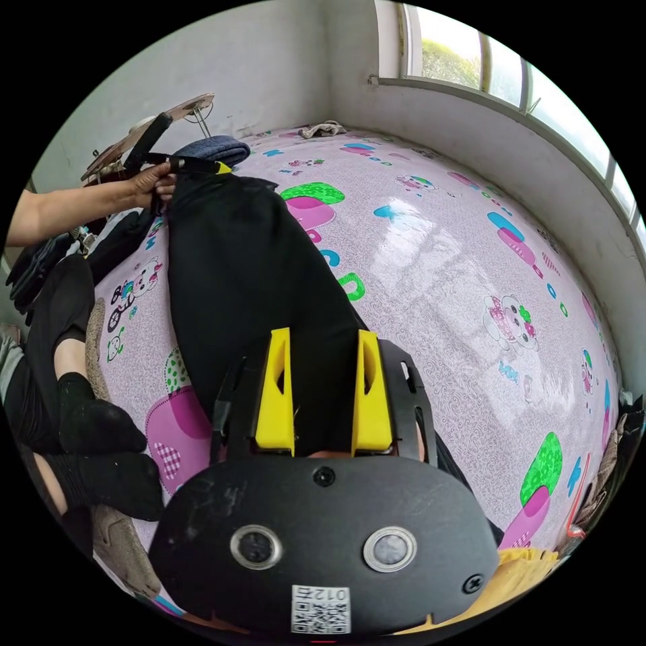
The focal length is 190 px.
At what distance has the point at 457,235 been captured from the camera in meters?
0.779

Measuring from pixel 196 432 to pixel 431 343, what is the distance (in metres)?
0.753

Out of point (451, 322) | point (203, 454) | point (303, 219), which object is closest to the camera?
point (203, 454)

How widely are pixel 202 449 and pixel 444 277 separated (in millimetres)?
1011

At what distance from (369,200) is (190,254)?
0.940m

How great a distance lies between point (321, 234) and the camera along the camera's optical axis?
762 millimetres

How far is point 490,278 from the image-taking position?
65.5cm

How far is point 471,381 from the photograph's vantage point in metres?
0.475

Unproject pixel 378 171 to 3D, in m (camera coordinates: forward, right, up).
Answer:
(1.135, 0.407, 1.239)

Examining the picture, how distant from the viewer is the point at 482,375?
18.91 inches

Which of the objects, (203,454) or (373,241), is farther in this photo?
(373,241)

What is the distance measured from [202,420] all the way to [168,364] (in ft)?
0.819

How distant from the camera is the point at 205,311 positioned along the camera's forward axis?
1.654 feet

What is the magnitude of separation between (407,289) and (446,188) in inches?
49.03

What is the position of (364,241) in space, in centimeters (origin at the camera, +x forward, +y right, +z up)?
(73.5, 15.9, 37.0)

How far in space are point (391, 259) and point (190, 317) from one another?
2.425 ft

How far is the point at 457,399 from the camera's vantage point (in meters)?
0.455

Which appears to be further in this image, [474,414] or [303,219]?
[303,219]

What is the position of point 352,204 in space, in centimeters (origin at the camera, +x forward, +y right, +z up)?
(88.4, 14.0, 67.8)

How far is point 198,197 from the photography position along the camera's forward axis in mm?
841

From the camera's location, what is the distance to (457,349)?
1.708 feet

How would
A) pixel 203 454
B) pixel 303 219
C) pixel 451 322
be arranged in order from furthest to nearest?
pixel 303 219, pixel 451 322, pixel 203 454

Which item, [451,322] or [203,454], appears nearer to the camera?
[203,454]
